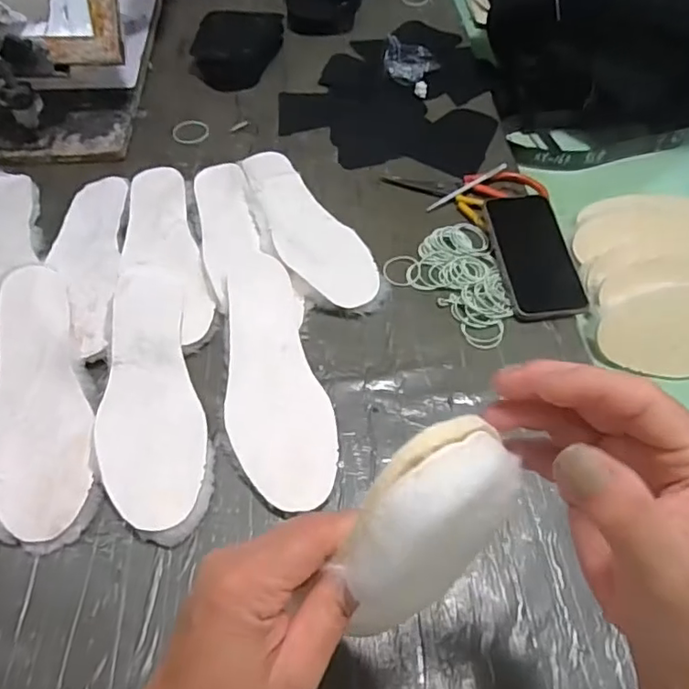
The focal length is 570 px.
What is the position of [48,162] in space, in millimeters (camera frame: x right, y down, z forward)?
(-386, -237, 730)

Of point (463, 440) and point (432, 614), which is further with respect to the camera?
point (432, 614)

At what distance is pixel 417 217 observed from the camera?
2.177 ft

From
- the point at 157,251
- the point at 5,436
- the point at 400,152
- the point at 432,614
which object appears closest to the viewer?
the point at 432,614

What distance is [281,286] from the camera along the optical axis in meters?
0.58

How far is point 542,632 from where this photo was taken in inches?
16.52

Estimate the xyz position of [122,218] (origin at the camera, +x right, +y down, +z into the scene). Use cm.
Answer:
(-25.8, -14.6, 65.2)

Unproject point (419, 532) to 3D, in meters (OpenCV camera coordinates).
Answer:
(0.026, 0.066, 0.203)

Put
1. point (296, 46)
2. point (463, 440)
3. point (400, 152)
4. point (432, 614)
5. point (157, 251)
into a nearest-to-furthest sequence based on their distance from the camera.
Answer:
point (463, 440), point (432, 614), point (157, 251), point (400, 152), point (296, 46)

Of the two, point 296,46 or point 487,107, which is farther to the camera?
point 296,46

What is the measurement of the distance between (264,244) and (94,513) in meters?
0.31

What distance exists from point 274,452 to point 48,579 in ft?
0.64

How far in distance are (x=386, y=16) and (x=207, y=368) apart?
2.364ft

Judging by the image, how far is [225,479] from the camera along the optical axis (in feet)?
1.60

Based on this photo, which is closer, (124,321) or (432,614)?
(432,614)

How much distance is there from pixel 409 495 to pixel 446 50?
2.660 ft

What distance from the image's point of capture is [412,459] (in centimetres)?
20.9

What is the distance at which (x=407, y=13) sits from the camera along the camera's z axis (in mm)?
948

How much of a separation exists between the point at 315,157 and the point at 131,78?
11.99 inches

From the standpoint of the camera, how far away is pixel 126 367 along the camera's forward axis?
1.735ft

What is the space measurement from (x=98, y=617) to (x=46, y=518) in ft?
0.30

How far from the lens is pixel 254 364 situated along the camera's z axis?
1.768 ft

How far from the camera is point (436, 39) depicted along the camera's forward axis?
865 mm
